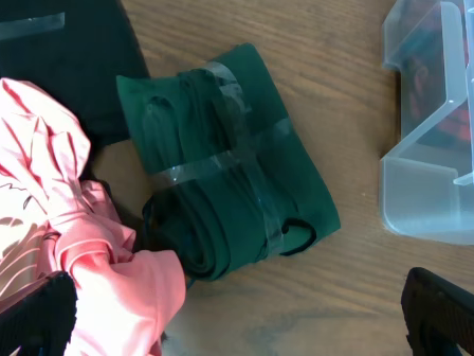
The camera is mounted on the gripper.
**Question:** which way from the container at pixel (463, 197) are the jaws in the image, right or left?
**Answer:** left

**Question:** In the image, is the green cloth at pixel (181, 116) up or down from the container at pixel (463, 197)?
**Answer:** up

**Question:** To put the pink garment at pixel (0, 221) at the green cloth at pixel (181, 116), which way in the frame must it move? Answer with up or down.
**Answer:** up

**Question:** The pink garment at pixel (0, 221) is where the container at pixel (463, 197) has to end up. Which way does it move, left or right?
**Answer:** left

**Question:** Going by the image alone, is the container at pixel (463, 197) on the right or the left of the green cloth at pixel (181, 116)?
**Answer:** right

